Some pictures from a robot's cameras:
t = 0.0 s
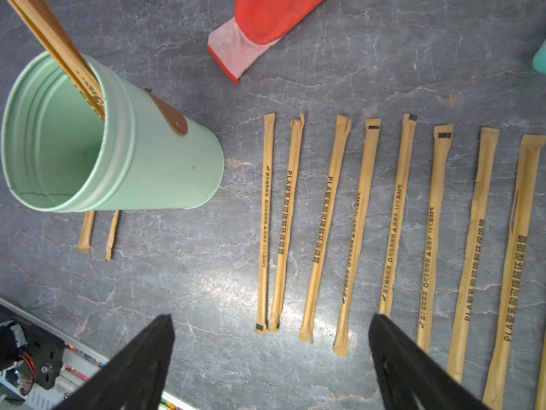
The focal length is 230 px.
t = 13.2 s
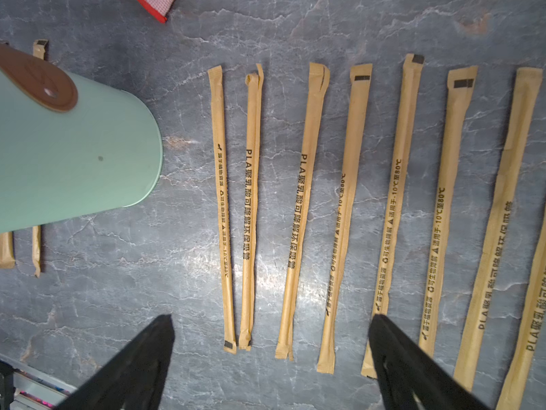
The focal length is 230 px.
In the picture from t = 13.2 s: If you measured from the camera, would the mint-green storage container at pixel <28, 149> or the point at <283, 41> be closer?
The mint-green storage container at pixel <28, 149>.
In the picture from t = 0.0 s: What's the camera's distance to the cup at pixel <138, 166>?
16.6 cm.
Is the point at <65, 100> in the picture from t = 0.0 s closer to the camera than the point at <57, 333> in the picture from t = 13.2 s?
Yes.
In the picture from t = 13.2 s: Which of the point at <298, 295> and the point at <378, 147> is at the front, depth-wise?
The point at <378, 147>.
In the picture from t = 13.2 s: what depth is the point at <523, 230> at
16.3 cm.
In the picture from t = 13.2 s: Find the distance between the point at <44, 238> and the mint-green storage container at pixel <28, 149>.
20.8 cm.
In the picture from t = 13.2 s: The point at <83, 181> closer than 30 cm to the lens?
Yes.
